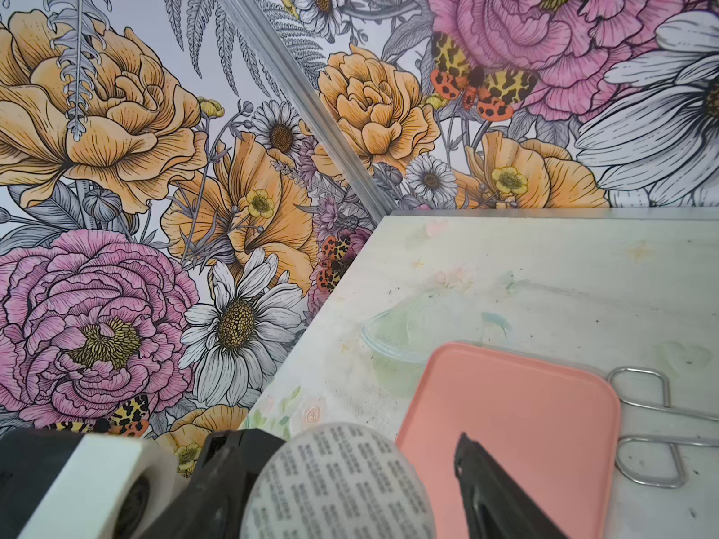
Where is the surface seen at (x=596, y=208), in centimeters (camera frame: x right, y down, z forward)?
(37.4, -8.9, 49.2)

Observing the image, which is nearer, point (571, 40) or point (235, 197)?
point (571, 40)

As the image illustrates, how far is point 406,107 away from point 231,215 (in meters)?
0.40

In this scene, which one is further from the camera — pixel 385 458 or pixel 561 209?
pixel 561 209

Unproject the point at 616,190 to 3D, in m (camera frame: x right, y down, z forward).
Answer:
(0.379, -0.108, 0.461)

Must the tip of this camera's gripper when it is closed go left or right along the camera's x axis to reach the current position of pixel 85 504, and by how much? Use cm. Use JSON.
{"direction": "left", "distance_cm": 8.0}

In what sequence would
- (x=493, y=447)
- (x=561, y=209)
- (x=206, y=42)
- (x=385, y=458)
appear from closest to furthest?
1. (x=385, y=458)
2. (x=493, y=447)
3. (x=561, y=209)
4. (x=206, y=42)

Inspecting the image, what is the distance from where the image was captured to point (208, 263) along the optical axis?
0.61 metres

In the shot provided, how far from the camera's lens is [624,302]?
1.232ft

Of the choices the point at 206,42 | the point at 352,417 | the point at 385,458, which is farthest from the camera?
the point at 206,42

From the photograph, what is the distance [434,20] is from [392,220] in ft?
1.31

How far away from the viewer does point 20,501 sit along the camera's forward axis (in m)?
0.08

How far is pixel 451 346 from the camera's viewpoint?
0.46 meters

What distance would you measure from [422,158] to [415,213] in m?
0.15

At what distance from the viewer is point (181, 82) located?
1.800 ft

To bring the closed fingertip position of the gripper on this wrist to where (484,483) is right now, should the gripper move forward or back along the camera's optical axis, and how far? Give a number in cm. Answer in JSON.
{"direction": "back", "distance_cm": 2.0}

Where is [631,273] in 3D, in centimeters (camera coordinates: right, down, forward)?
(34.3, 0.6, 39.1)

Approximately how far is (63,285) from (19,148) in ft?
0.65

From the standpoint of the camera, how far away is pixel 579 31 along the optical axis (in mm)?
357

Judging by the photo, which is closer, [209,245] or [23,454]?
[23,454]

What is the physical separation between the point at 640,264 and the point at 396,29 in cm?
45.5

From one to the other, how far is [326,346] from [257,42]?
59.5cm

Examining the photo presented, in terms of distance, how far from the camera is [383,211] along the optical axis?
834 mm

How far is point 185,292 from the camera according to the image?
592 mm

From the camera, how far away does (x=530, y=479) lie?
317mm

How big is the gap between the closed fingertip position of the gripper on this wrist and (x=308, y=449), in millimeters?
15

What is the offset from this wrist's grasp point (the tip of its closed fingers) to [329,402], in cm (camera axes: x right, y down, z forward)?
(-5.4, 17.4, 44.9)
